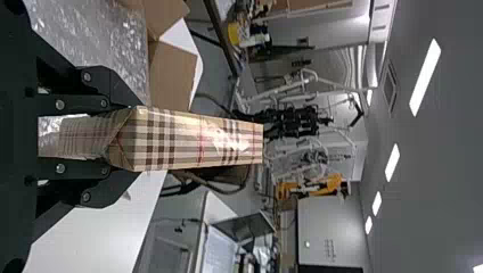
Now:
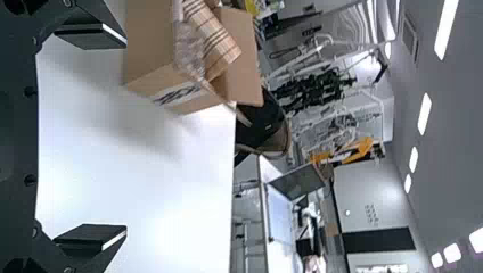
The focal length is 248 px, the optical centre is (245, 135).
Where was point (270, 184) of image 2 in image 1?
[213, 226]
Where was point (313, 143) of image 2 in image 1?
[285, 171]
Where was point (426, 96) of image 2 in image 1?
[396, 146]
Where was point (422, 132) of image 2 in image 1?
[388, 179]
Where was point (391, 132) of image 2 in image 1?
[360, 173]
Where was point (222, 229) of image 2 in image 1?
out of view
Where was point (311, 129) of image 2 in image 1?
[284, 157]
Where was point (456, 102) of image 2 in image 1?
[421, 159]
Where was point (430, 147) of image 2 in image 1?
[393, 196]
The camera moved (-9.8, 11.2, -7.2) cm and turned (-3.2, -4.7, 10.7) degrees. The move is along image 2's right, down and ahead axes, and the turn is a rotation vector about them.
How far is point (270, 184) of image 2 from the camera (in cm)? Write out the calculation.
In image 1: (213, 226)
Lens distortion: small
Without the rotation = (213, 226) rotated by (3.2, 4.7, -10.7) degrees = (250, 213)
Shift in y = 213 - 184 = 29 px
Pixels from centre = 213 - 135 = 78 px
Depth = (focal length * move down - pixels from centre * move ahead) / shift = (248 * 11.2 - 78 * (-7.2)) / 29 = (2777.6 - (-561.6)) / 29 = 3339.2 / 29 = 115.1 cm
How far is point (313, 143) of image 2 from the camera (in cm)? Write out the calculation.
In image 1: (285, 171)
Lens distortion: small
Without the rotation = (285, 171) rotated by (3.2, 4.7, -10.7) degrees = (311, 148)
Shift in y = 148 - 143 = 5 px, too small to triangulate
Estimated depth ≈ 532.8 cm
